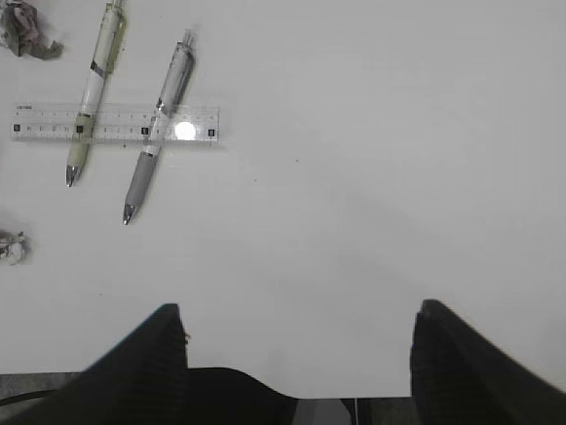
1. what's the side-to-side gap from the fingers to the ruler
A rough figure will do.
Left by 0.19 metres.
2. How far ahead of the fingertips, in the direction they point, is the ruler? A rough figure will do.
0.26 metres.
